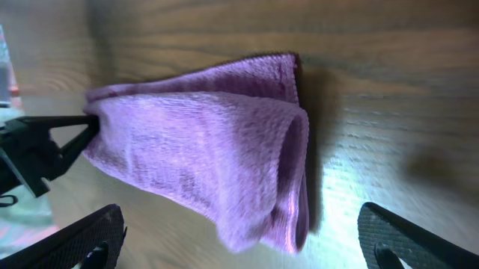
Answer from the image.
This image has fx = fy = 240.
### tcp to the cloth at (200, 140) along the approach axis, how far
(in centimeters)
8.4 cm.

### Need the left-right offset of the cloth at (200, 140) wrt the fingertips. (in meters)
Left: 0.027 m.

